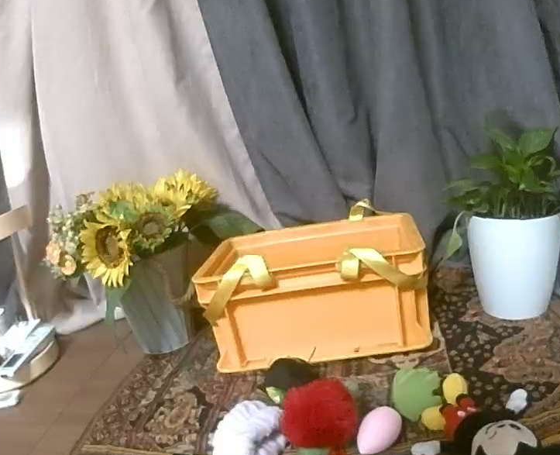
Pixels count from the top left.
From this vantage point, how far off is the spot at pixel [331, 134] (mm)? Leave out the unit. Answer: 768
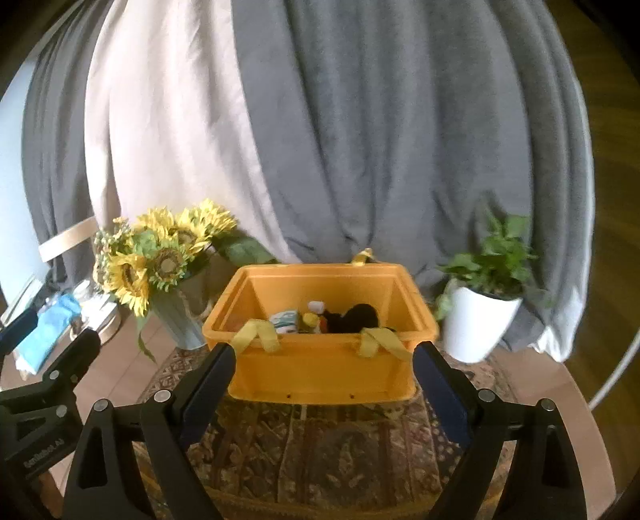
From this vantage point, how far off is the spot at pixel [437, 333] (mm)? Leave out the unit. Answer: 272
